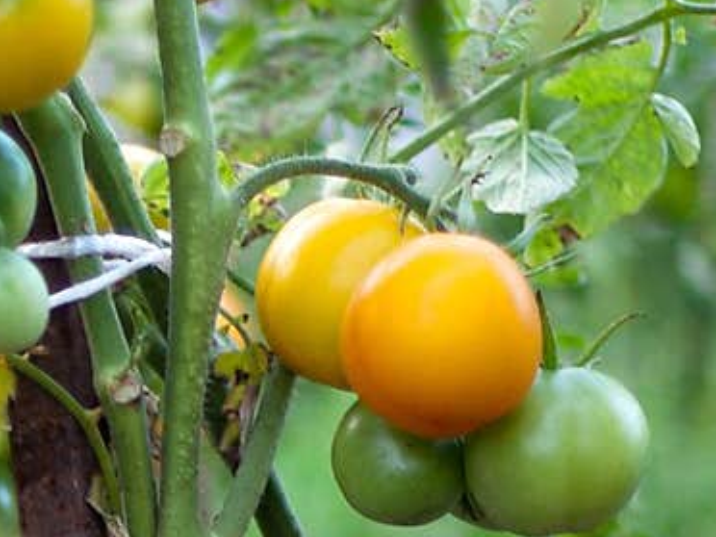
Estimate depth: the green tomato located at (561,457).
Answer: It's 101.5 centimeters away.
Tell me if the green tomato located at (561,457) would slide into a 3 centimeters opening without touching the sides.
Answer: No
